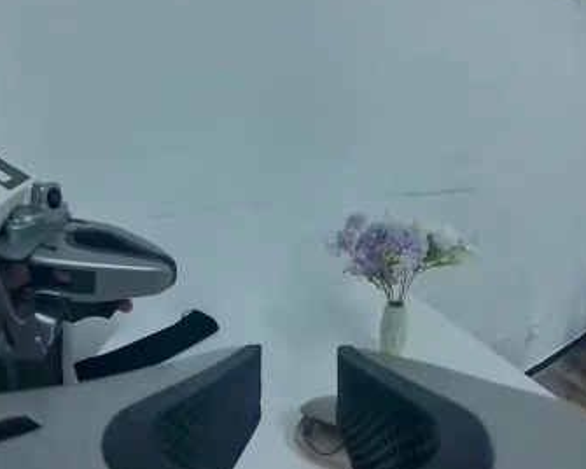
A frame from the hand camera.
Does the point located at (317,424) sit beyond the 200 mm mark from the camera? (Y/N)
Y.

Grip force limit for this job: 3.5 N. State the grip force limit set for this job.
The grip force limit is 3.5 N.

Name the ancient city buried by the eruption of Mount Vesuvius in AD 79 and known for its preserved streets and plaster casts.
Pompeii

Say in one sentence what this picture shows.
A gripper's view of a white table with a vase of purple and white flowers, a black strap-like item and another handheld gripper device on the left.

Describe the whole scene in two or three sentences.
Two dark gripper fingers reach in from the bottom of the view over a white surface against a pale wall. A slim vase of flowers stands to the right, and a grey mechanical device with a hand partly visible is at the left. A long black item and a small rounded beige object also lie on the surface.

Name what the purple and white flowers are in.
A pale vase

